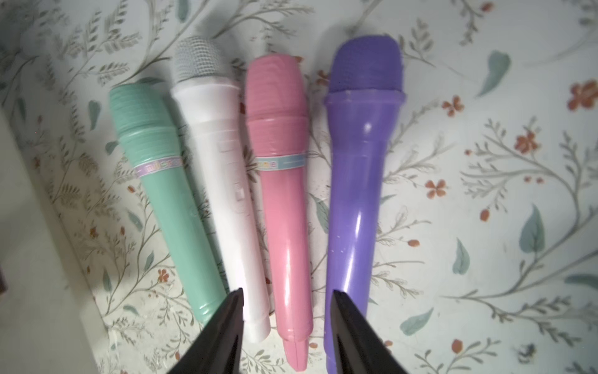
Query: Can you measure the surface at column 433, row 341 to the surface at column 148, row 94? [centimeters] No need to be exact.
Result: About 31 centimeters
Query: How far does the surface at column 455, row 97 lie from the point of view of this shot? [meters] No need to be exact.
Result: About 0.15 meters
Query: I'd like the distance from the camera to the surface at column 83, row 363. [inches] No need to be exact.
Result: About 7 inches
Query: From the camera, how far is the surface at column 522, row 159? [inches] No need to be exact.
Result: About 6 inches
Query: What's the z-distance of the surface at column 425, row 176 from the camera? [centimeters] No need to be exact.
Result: About 16 centimeters
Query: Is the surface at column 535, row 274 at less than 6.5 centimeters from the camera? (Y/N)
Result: N
